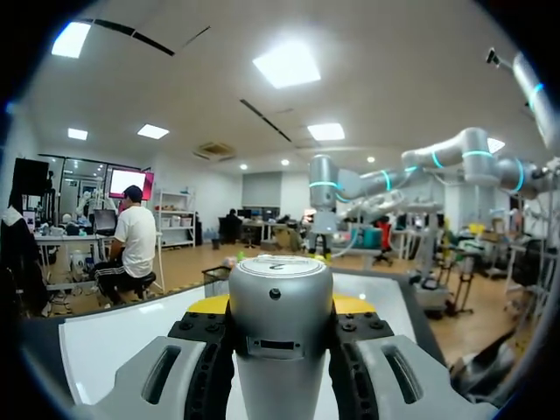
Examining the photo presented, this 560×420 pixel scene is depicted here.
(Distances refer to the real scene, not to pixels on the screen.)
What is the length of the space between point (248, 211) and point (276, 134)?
310.3 centimetres

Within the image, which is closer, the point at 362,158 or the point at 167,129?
the point at 167,129

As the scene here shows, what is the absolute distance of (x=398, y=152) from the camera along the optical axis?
11.596ft

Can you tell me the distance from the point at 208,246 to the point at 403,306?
203.19 inches

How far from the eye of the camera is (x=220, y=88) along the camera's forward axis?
192.8 centimetres

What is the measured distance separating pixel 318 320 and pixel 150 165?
222.20 inches

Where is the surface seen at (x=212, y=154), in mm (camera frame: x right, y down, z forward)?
(-1950, -1679, 4543)

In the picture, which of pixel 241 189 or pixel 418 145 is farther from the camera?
pixel 241 189

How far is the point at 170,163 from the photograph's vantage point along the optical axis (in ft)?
13.992

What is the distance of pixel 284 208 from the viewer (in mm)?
5673

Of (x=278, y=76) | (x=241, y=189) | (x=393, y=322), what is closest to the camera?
(x=393, y=322)

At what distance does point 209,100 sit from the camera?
216.1cm

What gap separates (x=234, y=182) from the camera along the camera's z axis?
620.3cm

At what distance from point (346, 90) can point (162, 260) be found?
426.2 centimetres

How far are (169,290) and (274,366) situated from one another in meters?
2.467

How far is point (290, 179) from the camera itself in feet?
18.503

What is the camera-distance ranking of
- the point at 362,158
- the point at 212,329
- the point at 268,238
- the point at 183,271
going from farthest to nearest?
the point at 268,238 > the point at 362,158 > the point at 183,271 > the point at 212,329

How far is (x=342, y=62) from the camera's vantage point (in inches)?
55.30

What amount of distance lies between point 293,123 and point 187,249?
12.482ft

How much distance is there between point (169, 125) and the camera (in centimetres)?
271.2

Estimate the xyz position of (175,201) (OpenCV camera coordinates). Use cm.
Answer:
(-298.8, -41.0, 445.2)

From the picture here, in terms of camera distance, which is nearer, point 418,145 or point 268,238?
point 418,145

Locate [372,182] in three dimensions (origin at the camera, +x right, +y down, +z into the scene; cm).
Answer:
(35.3, -13.8, 68.0)
